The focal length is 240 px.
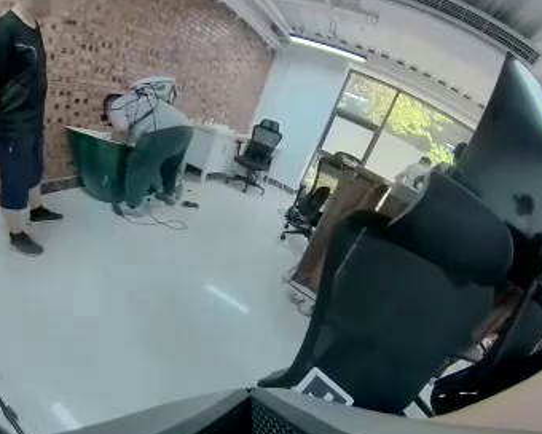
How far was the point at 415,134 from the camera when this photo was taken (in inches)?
138.64

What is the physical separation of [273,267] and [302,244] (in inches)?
31.21

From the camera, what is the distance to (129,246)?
159.9 centimetres

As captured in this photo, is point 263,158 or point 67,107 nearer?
point 67,107

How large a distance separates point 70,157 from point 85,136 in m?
0.480

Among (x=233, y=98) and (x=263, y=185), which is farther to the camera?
(x=263, y=185)

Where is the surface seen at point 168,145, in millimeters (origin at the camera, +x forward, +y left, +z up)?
(1912, 842, 612)

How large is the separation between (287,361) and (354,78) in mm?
4201

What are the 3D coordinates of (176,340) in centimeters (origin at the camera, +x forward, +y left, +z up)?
(109.9, 50.1, -64.3)

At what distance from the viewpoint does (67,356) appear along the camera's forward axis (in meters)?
0.749

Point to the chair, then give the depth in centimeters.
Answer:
(428, 280), 44.2 centimeters

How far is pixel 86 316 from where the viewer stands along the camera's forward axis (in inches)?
38.34

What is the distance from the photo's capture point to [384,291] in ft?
1.494

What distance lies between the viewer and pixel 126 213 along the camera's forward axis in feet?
6.350

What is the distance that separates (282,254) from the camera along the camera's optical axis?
8.069 feet

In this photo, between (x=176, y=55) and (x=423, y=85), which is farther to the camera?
(x=423, y=85)

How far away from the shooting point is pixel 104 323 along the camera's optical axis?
99.2 centimetres

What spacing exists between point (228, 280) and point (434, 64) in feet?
12.123
